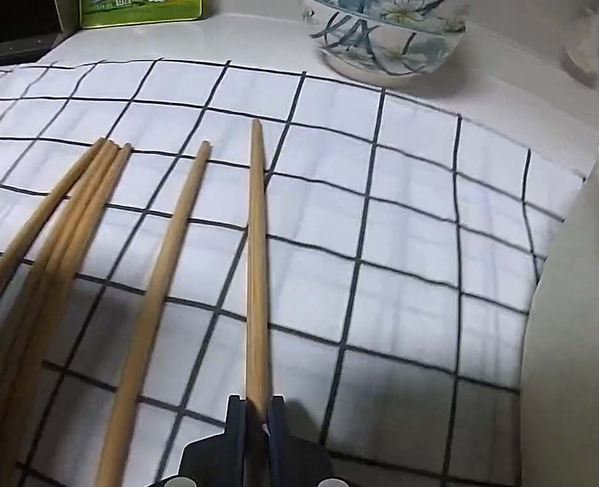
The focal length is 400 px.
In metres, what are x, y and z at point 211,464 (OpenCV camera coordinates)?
(-0.020, 0.051, 0.080)

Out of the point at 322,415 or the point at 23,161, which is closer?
the point at 322,415

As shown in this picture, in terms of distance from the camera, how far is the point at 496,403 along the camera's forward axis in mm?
132

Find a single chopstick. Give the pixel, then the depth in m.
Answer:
[159,293], 0.141 m

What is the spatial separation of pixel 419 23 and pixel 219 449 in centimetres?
23.6

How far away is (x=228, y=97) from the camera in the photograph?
0.21m

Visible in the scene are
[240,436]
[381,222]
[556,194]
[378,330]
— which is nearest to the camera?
[240,436]

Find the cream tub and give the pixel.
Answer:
[574,281]

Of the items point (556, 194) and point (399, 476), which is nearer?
point (399, 476)

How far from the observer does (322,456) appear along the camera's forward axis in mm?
88

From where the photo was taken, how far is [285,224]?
16.9 centimetres

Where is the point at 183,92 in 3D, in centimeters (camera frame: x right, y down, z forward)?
(-6.4, -9.1, 21.5)

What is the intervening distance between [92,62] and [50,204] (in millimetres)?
137

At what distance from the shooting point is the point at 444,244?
0.17 m

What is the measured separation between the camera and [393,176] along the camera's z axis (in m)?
0.20

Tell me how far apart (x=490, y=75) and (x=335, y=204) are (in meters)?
0.27

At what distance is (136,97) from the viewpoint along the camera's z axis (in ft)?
0.70

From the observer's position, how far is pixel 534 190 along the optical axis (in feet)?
0.68

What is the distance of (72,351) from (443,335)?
141 mm
